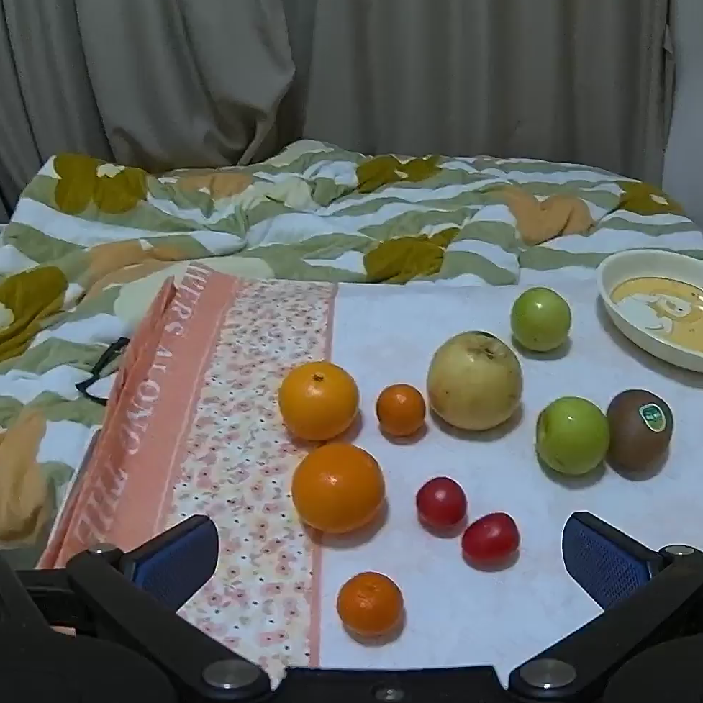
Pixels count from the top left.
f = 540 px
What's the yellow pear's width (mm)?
69mm
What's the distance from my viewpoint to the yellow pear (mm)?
364mm
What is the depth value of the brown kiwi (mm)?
343mm
